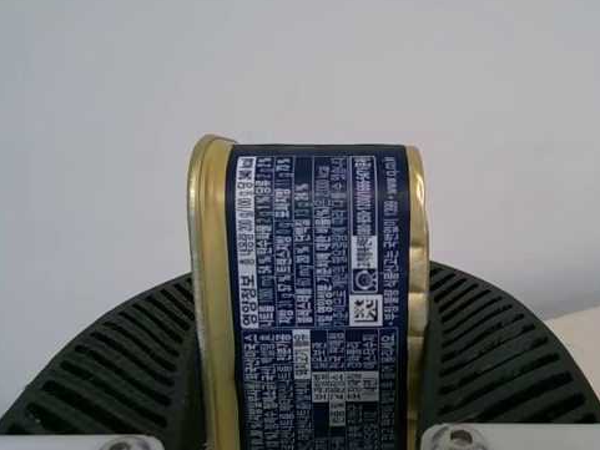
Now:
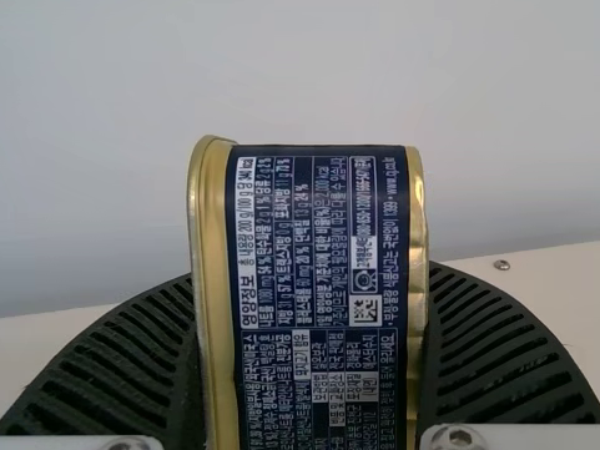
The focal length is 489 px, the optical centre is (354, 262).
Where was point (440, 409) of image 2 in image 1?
on the gripper
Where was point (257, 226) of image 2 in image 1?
moved
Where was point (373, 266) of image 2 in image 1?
moved
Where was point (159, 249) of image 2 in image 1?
hidden
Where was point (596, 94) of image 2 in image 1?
[577, 195]
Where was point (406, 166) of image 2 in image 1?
on the gripper
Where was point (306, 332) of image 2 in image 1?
moved
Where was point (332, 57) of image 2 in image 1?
hidden
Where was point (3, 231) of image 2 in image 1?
hidden
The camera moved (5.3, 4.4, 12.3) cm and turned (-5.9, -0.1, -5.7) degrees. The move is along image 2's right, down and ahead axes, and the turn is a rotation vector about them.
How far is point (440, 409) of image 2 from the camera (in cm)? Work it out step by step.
Same point in image 1: it moves with the camera, so can't triangulate
Depth by eye ≈ 8.2 cm
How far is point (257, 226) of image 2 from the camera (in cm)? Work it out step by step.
Same point in image 1: it moved, so can't triangulate
Depth by eye ≈ 9.5 cm
